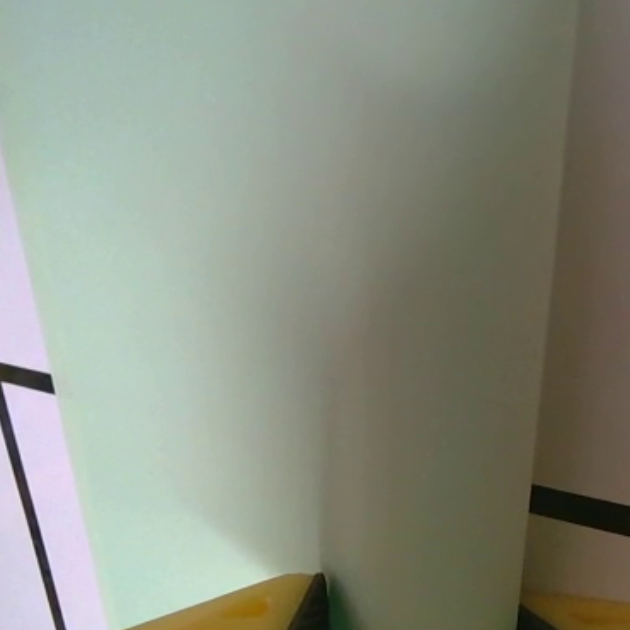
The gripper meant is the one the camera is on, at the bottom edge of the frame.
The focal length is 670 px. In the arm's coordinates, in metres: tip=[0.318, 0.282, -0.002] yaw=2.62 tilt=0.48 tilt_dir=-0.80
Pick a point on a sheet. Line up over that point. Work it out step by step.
Sheet: pixel (280, 281)
Spot straight below the gripper: (429, 604)
Offset right in the picture ≈ -0.012 m
Offset up in the picture ≈ 0.047 m
Picture right, in the arm's axes = (cos(yaw), sin(yaw)) = (cos(2.62), sin(2.62)) = (-0.867, 0.498)
Picture up, in the arm's axes = (-sin(yaw), cos(yaw)) = (-0.498, -0.867)
Move = offset right × picture right + offset up × picture up = -0.012 × (-0.867, 0.498) + 0.047 × (-0.498, -0.867) = (-0.013, -0.047) m
Target = tip + move = (0.318, 0.282) + (-0.013, -0.047) = (0.305, 0.235) m
Distance to move = √((-0.013)² + (-0.047)²) = 0.049 m
Lined up before the move (within 0.02 m)? 0.049 ≥ 0.02, so no
